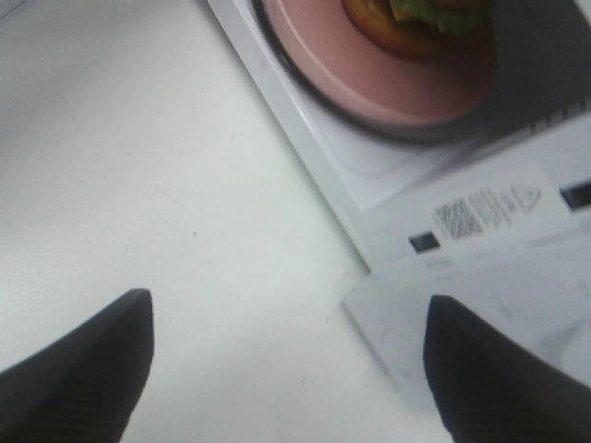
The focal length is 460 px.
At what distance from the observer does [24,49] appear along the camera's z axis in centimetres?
28.3

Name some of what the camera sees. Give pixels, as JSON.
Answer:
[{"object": "plate", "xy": [370, 75]}]

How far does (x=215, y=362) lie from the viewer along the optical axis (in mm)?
284

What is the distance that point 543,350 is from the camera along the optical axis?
0.09m

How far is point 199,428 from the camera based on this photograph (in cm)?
27.0

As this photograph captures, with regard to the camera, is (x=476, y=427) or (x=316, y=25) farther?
(x=316, y=25)

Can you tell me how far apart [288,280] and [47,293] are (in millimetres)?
146

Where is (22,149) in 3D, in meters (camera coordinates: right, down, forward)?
(-0.157, -0.032, 0.268)

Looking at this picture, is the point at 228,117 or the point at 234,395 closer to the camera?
the point at 234,395

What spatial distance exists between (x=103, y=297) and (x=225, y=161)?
0.389 ft

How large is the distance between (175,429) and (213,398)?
0.03m

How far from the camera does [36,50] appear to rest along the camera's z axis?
0.29 metres

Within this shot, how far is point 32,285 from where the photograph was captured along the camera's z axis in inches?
9.93

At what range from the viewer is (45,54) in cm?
28.8

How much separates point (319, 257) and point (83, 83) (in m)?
0.20

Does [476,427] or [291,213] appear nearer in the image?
[476,427]

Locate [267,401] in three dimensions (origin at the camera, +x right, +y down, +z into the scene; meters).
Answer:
(-0.018, 0.124, 0.291)

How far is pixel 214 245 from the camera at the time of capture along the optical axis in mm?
304
